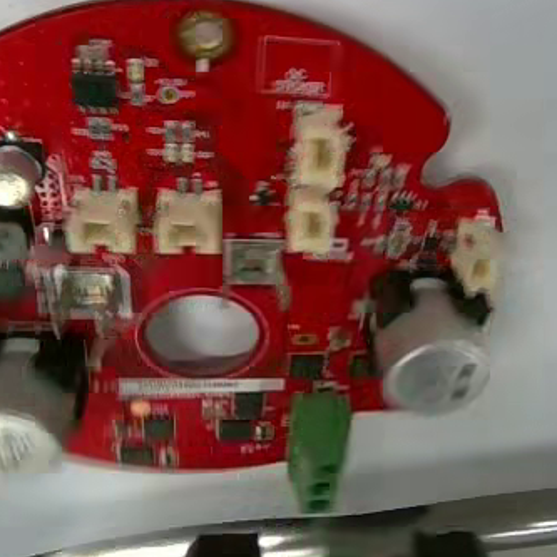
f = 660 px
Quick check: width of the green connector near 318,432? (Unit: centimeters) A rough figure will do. About 1 centimeter across.
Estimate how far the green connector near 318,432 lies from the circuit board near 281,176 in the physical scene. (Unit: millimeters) Looks like 48 millimeters.
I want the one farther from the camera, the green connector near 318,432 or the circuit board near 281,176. The green connector is further away.
